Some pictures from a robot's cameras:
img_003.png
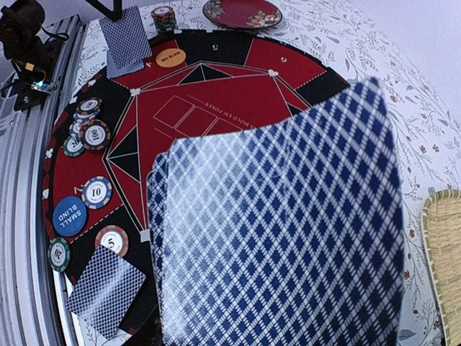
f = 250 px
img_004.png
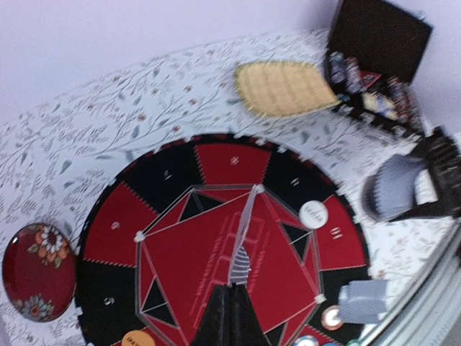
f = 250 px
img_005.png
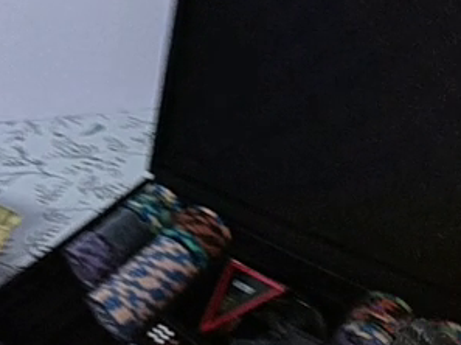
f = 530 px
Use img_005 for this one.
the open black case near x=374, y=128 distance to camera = 32 cm.
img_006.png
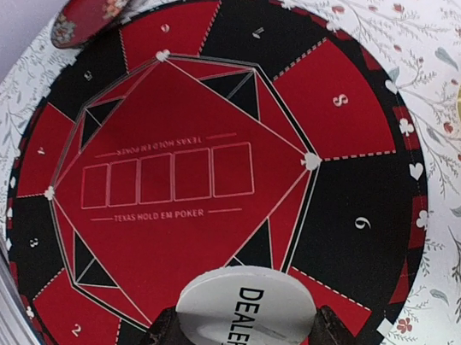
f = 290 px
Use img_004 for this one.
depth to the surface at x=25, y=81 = 38 cm.
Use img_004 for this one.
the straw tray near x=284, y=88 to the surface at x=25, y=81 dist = 57 cm.
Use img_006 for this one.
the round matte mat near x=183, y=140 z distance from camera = 27 cm.
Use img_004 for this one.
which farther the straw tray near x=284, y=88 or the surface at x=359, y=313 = The straw tray near x=284, y=88.
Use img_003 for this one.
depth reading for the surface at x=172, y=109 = 31 cm.
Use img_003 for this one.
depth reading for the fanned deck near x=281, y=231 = 5 cm.
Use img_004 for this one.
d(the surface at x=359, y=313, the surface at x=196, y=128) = 43 cm.
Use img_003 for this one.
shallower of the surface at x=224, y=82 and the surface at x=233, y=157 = The surface at x=233, y=157.
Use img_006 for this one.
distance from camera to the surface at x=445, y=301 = 18 cm.
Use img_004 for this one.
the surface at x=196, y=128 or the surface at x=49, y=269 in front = The surface at x=49, y=269.
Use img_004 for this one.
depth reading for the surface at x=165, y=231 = 35 cm.
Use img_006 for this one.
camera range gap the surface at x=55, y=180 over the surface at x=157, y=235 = 5 cm.
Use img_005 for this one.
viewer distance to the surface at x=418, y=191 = 31 cm.
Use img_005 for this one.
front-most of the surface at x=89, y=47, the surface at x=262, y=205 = The surface at x=262, y=205.
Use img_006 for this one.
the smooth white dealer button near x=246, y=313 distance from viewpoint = 8 cm.
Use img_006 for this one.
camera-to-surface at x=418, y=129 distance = 22 cm.
